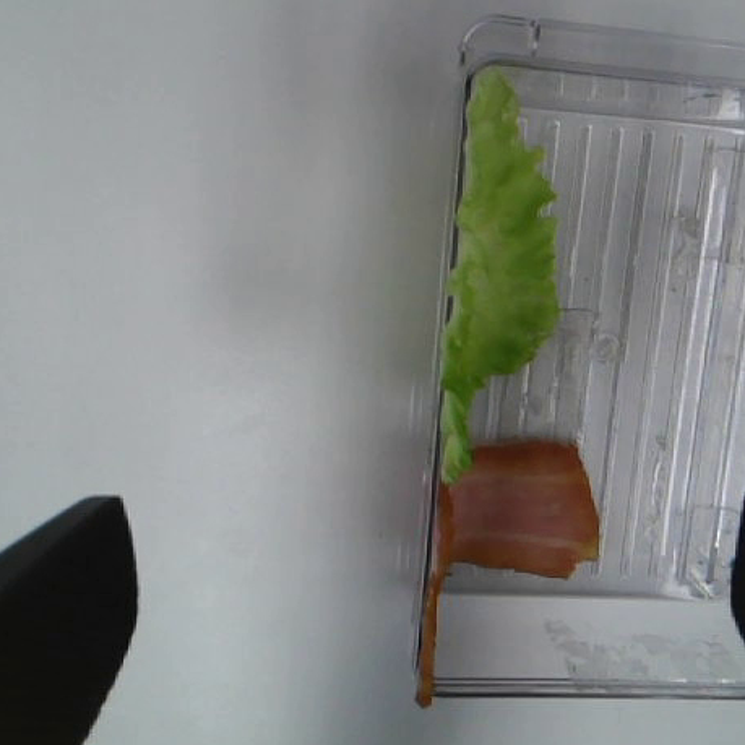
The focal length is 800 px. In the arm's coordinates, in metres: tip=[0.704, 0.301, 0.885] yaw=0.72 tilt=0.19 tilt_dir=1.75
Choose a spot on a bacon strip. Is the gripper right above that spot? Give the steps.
Bacon strip: at (518, 512)
Going straight down, the gripper lands at: (379, 339)
Error right in the image ~ 0.049 m
Error up in the image ~ -0.062 m
Image right, in the arm's axes = (cos(yaw), sin(yaw)) = (cos(0.72), sin(0.72)) = (0.752, 0.659)
Image up, in the arm's axes = (-sin(yaw), cos(yaw)) = (-0.659, 0.752)
Move = error right * image right + error up * image up = 0.049 * (0.752, 0.659) + (-0.062) * (-0.659, 0.752) = (0.078, -0.014) m
Target = tip + move = (0.704, 0.301) + (0.078, -0.014) = (0.782, 0.287) m
Distance to move = sqrt(0.078**2 + (-0.014)**2) = 0.079 m
Lined up (within 0.02 m)? 0.079 >= 0.02, so no
